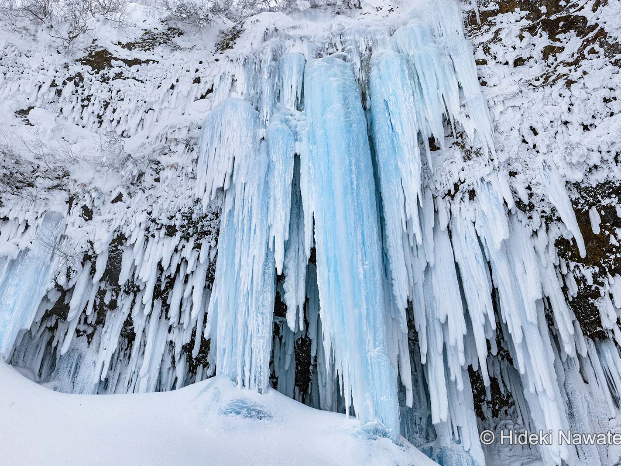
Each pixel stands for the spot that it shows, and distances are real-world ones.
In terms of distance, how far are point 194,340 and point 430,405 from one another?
4986 mm

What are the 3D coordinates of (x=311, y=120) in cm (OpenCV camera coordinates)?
(1, -200, 697)

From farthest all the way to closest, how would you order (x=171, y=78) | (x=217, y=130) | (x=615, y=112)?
(x=171, y=78) → (x=217, y=130) → (x=615, y=112)

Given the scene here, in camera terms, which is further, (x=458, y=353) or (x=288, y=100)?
(x=288, y=100)

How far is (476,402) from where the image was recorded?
8.59 metres

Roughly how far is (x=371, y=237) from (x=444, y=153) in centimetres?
225

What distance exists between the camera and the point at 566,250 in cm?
633

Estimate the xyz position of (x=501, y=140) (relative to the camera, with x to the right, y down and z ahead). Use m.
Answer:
(3.09, -1.50, 6.49)

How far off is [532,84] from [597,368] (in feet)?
15.5

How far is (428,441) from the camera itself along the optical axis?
25.0 feet

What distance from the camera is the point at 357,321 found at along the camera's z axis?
547 cm

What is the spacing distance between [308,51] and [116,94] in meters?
4.37

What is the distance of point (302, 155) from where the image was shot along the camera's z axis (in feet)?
22.3

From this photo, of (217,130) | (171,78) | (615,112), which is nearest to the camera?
(615,112)

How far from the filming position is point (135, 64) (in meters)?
8.99

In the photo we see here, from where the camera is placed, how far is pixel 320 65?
294 inches

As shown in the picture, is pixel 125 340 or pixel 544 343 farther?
pixel 125 340

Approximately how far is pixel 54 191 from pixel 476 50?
8.37 meters

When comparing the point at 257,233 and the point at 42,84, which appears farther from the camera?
the point at 42,84

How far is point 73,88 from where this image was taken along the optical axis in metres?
8.60

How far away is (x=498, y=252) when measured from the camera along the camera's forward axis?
20.1 ft

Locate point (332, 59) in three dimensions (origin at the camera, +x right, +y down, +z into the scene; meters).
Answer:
(0.42, -3.34, 7.58)

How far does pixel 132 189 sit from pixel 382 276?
5066 millimetres
